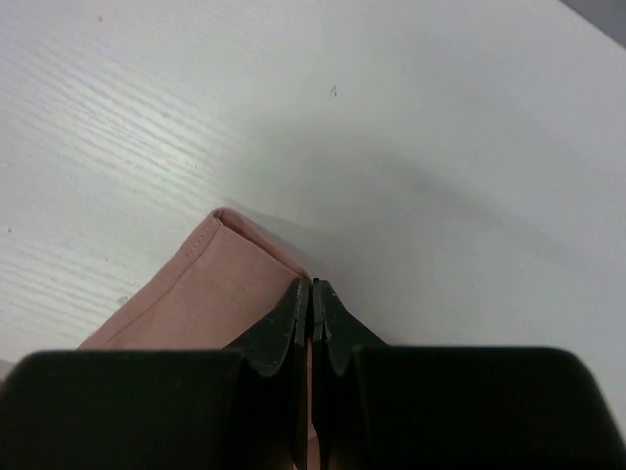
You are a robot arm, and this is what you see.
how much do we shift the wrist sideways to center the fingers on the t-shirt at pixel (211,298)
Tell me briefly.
Maybe 4.1 cm left.
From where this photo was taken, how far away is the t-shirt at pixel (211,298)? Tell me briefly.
16.1 cm, roughly.
